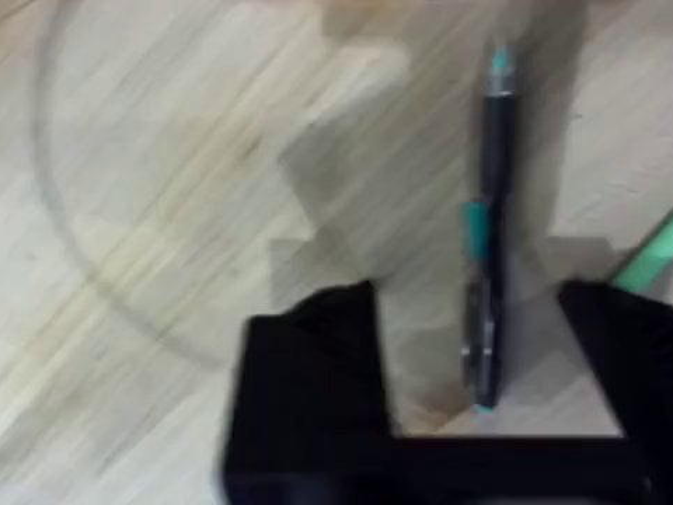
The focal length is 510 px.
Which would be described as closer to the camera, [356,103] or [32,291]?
[356,103]

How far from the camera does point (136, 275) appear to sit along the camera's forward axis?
212 millimetres

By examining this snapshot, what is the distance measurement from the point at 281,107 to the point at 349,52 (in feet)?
0.10

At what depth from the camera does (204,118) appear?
188 millimetres

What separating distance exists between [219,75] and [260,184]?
0.04 meters

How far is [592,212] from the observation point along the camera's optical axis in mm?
192

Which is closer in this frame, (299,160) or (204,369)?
(299,160)

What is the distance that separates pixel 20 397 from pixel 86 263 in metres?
0.08

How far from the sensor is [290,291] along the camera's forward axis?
0.21 meters

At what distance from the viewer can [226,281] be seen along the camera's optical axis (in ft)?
0.69

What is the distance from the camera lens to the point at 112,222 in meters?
0.20

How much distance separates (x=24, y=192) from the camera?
0.20 metres

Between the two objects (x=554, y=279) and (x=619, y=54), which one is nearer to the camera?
(x=619, y=54)

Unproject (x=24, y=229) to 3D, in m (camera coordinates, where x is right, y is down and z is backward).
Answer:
(-0.124, -0.009, -0.207)

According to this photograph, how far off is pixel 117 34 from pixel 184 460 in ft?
0.61

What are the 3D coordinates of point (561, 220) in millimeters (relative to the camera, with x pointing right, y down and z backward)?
(87, -12, -194)

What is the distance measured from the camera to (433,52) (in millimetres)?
176
